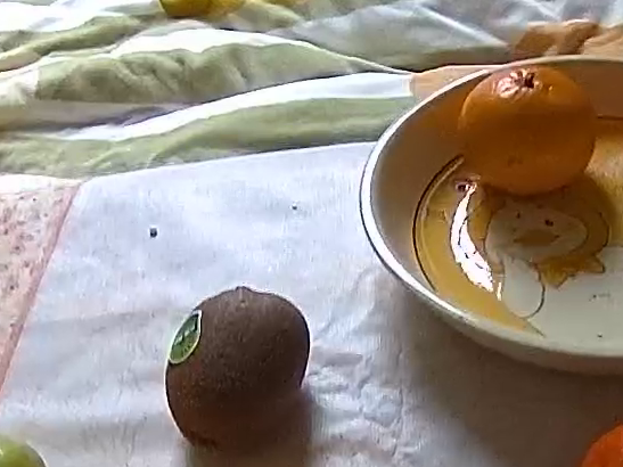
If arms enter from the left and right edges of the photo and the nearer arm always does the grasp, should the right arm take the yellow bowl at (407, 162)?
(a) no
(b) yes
b
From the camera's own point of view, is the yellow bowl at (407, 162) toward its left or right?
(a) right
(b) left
a
